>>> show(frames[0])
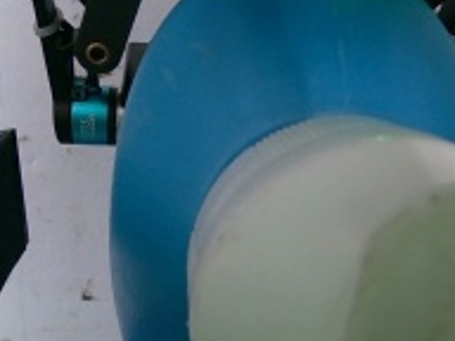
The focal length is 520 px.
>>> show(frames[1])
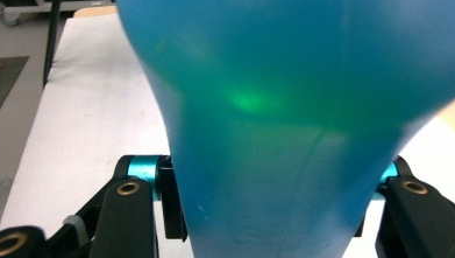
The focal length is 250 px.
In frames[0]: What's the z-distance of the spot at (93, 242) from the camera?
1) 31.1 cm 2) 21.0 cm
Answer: 1
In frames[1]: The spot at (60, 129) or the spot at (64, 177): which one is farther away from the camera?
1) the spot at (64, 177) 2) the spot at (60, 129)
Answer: 2
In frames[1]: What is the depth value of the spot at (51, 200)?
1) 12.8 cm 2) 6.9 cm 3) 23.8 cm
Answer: 3
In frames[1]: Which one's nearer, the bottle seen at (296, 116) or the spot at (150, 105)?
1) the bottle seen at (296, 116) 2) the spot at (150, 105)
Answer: 1
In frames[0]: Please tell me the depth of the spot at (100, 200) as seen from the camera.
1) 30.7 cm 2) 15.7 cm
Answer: 1
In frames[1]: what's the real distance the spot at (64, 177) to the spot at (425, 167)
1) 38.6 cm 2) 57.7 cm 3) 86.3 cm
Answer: 1
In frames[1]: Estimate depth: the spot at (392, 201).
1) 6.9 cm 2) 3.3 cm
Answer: 1
